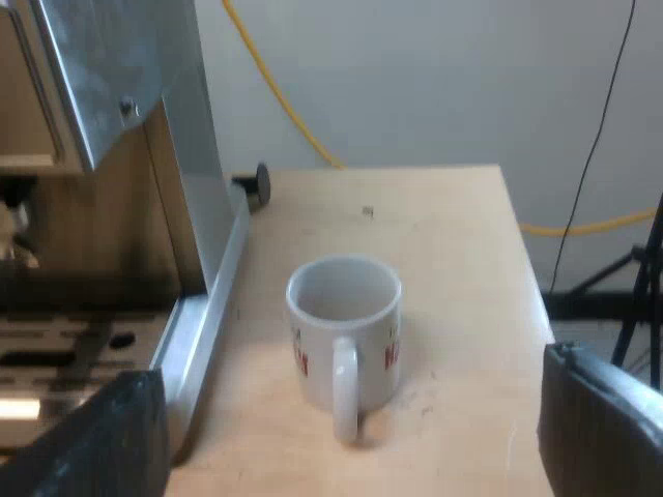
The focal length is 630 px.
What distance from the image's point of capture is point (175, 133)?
1.481 ft

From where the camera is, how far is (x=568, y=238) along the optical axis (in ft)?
4.277

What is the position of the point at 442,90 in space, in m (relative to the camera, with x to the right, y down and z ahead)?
(0.185, -0.307, 1.150)

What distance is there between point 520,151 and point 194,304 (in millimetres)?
865

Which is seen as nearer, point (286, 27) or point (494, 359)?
point (494, 359)

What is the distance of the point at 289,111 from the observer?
1.207 m

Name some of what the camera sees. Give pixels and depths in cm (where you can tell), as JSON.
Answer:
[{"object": "yellow cable", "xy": [279, 98]}, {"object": "white mug", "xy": [344, 331], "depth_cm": 41.4}]

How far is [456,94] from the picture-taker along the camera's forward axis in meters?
1.150

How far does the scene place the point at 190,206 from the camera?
47.9 cm

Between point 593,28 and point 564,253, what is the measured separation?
0.459 m

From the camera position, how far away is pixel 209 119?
1.778 feet

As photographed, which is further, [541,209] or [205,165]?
[541,209]

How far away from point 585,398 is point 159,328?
0.423 metres

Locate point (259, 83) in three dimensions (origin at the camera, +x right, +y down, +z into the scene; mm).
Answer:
(-153, -333, 1192)

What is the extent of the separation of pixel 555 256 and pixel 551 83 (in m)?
0.380

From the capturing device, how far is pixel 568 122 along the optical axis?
3.777ft

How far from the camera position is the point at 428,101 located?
3.823 feet

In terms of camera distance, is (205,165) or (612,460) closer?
(612,460)
